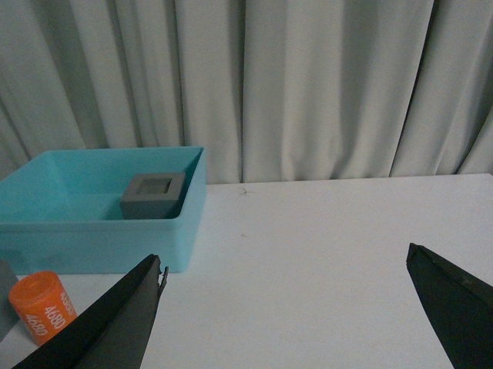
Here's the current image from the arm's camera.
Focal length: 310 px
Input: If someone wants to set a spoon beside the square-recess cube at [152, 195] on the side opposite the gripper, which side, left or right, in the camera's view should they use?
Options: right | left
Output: left
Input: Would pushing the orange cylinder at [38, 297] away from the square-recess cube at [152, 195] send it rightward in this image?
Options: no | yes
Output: no
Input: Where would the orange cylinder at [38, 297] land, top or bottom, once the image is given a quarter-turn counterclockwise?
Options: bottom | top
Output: bottom
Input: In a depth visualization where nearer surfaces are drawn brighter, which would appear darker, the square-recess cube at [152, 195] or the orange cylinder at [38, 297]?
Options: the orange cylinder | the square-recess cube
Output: the square-recess cube
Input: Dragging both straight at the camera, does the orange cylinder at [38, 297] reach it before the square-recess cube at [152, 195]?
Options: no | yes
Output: yes
